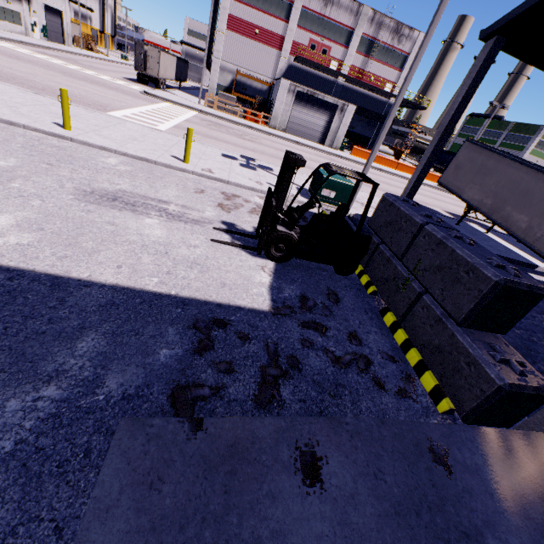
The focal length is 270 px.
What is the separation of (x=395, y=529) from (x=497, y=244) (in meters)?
17.1

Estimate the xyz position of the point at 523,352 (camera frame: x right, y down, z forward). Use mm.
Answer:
(7063, 2259, 7648)

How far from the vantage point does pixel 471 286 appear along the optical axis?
13.9 ft

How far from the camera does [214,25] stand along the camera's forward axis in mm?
35938

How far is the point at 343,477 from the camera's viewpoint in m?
2.54

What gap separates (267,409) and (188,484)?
1.13 meters

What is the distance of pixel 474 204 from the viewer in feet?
48.4

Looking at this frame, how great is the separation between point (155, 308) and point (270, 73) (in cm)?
4072

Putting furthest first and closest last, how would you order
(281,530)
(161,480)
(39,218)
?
(39,218) > (161,480) > (281,530)

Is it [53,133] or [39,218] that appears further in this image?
[53,133]

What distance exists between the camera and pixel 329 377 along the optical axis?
153 inches

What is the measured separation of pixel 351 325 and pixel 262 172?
9.26 m

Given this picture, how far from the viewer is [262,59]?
34312mm

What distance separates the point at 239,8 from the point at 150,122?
27.4 meters

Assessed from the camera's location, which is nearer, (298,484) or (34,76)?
(298,484)

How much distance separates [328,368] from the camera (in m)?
4.03

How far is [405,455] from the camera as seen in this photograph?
9.30ft

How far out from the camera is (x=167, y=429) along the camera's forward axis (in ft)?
8.75

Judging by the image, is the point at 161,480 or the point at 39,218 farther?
the point at 39,218

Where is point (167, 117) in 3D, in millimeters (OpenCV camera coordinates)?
(-7110, -10449, 18422)

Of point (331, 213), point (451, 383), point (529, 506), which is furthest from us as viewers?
point (331, 213)

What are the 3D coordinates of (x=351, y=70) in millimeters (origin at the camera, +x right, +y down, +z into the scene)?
(10437, -26398, 35719)

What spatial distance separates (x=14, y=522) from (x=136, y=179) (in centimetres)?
757
